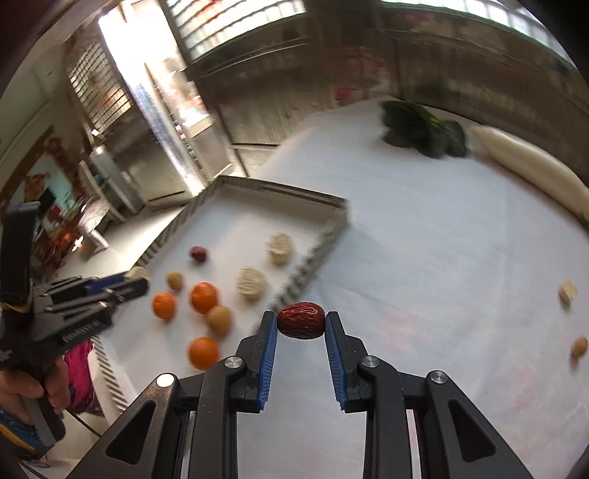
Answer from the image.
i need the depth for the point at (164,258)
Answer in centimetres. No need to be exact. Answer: 30 centimeters.
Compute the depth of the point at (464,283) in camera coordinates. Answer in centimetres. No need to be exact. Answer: 18 centimeters.
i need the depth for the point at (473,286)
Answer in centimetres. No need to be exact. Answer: 17 centimeters.
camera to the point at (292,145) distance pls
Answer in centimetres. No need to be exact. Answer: 41 centimeters.
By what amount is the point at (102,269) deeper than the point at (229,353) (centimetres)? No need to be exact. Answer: 160 centimeters.
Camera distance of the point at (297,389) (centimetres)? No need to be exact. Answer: 17 centimeters.
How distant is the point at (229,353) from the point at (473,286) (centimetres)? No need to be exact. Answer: 25 centimeters.
